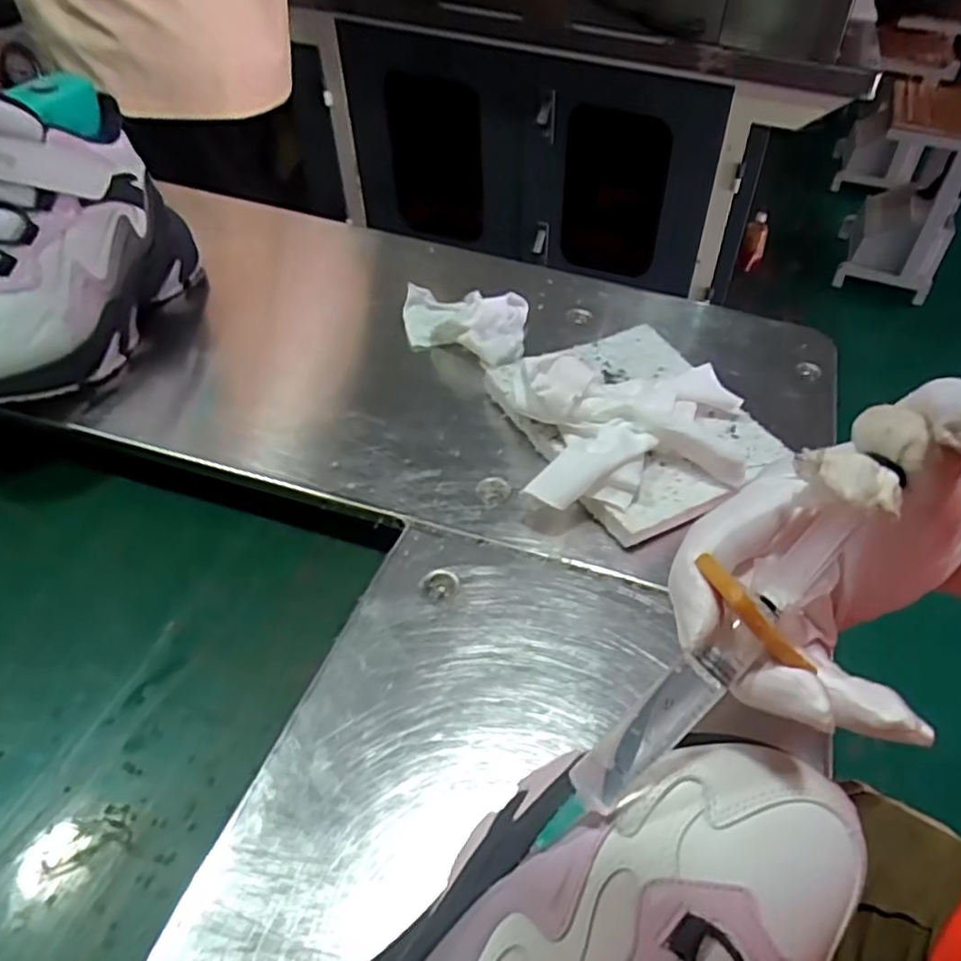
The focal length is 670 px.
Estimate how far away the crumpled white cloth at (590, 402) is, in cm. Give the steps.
Opposite edges: (409, 343), (745, 467)
Real size ≈ 23.7 cm
Size in pixels = √((745 - 409)² + (467 - 343)²) = 358 px
Distance from the camera = focal length × real size / size in pixels = 670 × 23.7 / 358 = 44.4 cm
